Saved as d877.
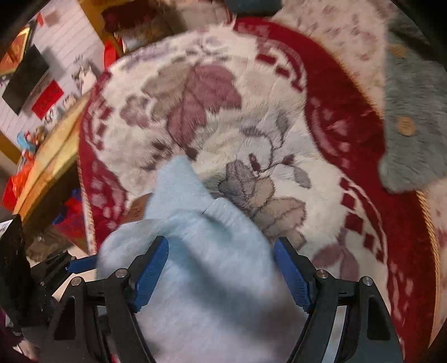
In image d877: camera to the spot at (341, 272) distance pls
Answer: 133 mm.
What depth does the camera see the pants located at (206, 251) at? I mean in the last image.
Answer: 123 mm.
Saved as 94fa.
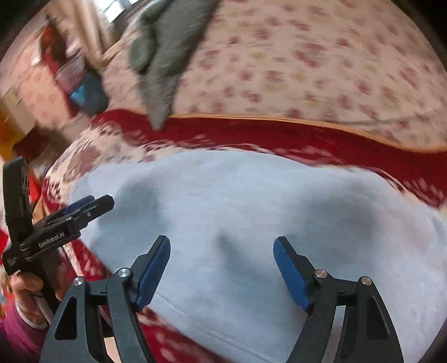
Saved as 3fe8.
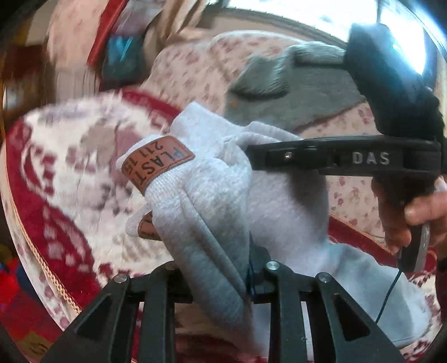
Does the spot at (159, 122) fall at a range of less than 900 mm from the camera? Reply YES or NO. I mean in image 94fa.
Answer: YES.
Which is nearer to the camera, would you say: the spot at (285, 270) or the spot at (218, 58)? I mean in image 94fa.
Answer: The spot at (285, 270).
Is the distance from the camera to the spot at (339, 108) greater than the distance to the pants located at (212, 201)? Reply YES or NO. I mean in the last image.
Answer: YES.
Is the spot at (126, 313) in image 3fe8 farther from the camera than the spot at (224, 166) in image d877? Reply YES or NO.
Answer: NO.
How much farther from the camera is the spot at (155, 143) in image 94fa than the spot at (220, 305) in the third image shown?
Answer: 417 mm.
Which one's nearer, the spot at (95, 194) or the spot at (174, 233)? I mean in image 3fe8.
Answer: The spot at (174, 233).
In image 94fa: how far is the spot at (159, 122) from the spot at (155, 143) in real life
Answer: 66 mm.
